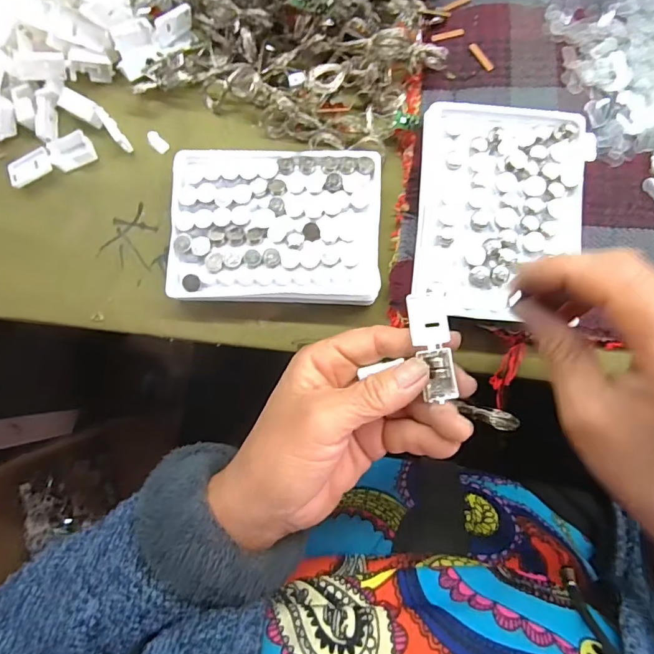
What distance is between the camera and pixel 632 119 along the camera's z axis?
26.9 centimetres

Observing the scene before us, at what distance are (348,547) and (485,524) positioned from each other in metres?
0.104

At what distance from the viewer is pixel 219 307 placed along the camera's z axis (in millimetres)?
294

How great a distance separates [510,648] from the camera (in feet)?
0.697

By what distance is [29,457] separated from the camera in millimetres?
956

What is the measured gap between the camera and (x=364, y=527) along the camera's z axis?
0.345m

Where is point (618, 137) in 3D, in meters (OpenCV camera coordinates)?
(0.186, -0.122, 0.270)

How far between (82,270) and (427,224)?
0.740 feet

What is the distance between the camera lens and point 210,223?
275 mm

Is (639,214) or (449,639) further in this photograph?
(639,214)

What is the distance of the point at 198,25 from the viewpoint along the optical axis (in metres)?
0.309

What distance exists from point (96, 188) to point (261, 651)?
285 millimetres

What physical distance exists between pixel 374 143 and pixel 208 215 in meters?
0.117

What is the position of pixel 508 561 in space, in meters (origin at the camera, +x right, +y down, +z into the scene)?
(0.130, 0.164, 0.328)

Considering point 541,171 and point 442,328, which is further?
point 541,171

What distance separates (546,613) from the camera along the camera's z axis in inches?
9.06

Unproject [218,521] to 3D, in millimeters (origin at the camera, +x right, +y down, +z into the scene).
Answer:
(-52, 92, 229)

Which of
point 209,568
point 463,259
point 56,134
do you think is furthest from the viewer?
point 56,134

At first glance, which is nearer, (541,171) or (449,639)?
(449,639)

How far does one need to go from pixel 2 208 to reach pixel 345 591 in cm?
32.6

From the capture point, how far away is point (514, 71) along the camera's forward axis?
27.8 centimetres

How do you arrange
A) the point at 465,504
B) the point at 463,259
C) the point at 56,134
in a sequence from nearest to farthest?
the point at 463,259, the point at 56,134, the point at 465,504

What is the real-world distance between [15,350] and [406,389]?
3.789 feet
